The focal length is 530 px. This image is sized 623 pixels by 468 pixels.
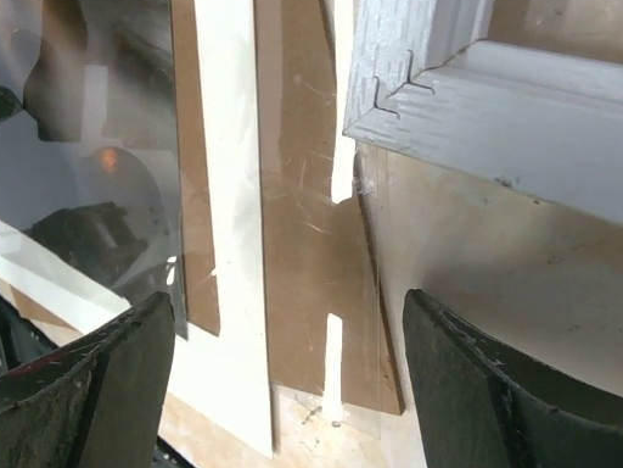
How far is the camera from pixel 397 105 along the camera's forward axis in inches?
4.21

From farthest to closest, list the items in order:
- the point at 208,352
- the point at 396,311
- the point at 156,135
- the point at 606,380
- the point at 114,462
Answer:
the point at 208,352 > the point at 156,135 > the point at 396,311 > the point at 606,380 > the point at 114,462

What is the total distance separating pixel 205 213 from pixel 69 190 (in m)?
0.101

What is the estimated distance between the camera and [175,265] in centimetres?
21.8

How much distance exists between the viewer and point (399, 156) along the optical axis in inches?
5.47

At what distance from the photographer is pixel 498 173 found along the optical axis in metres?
0.098

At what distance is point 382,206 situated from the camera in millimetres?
147

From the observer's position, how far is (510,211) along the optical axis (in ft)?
0.410

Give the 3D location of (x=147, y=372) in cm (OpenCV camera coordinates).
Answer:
(-3.8, 3.2, 12.0)

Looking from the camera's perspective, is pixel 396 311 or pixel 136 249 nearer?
pixel 396 311

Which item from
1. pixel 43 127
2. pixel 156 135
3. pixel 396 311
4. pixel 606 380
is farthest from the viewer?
pixel 43 127

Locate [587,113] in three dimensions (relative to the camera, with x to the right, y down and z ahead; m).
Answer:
(0.045, -0.020, 0.087)

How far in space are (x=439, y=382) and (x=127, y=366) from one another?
2.61 inches

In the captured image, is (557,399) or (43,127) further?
(43,127)

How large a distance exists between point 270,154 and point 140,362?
0.077 metres

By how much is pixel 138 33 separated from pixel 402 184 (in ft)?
0.368

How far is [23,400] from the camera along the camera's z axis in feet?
0.242

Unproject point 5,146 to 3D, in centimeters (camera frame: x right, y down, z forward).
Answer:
(-17.1, -4.8, 28.8)

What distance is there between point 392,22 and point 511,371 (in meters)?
0.068

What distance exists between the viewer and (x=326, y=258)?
0.543 feet

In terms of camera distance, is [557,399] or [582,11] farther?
[582,11]

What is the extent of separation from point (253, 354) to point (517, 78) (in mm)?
144

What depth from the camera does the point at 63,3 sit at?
206 mm
